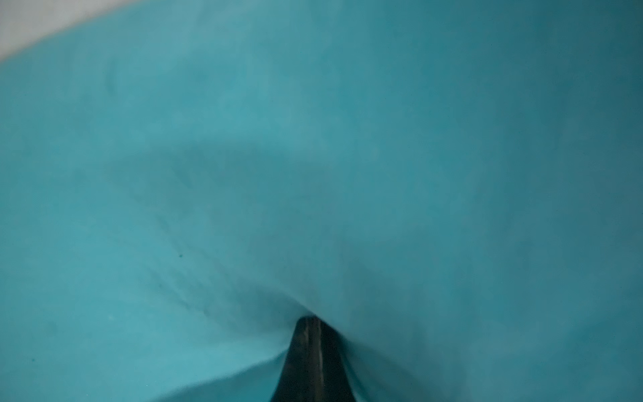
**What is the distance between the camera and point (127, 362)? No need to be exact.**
10 centimetres from the camera.

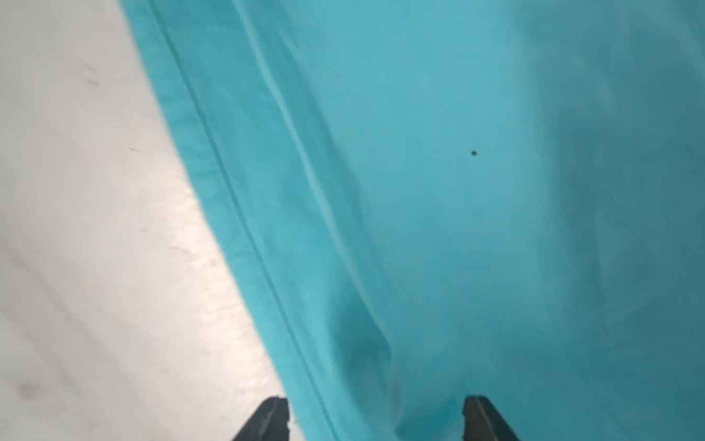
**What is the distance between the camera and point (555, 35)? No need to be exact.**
11 centimetres from the camera.

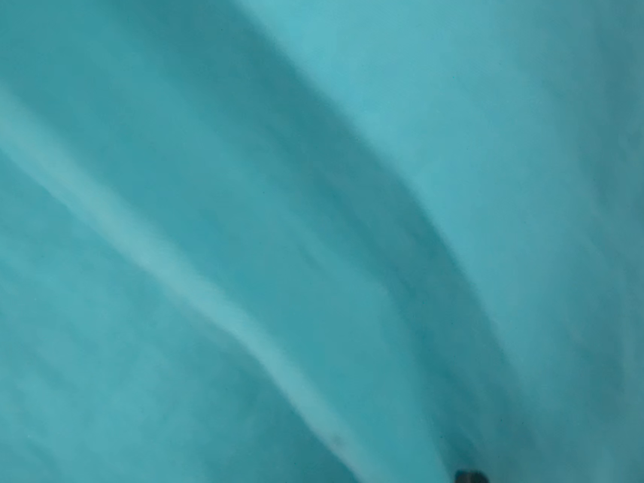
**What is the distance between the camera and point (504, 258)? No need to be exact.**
9 centimetres from the camera.

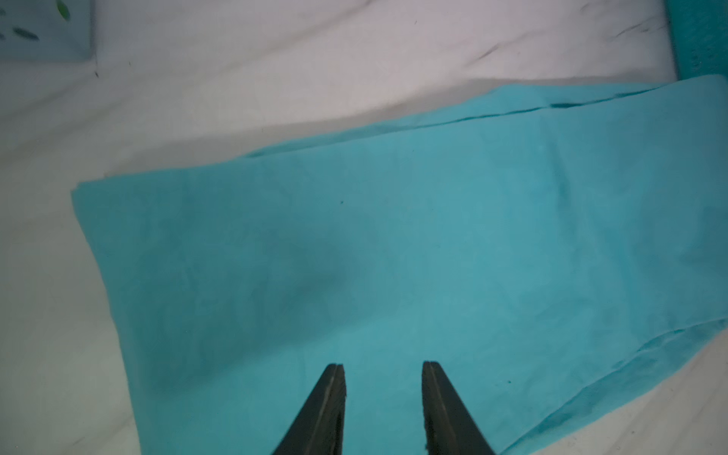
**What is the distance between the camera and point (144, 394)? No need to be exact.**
14 centimetres from the camera.

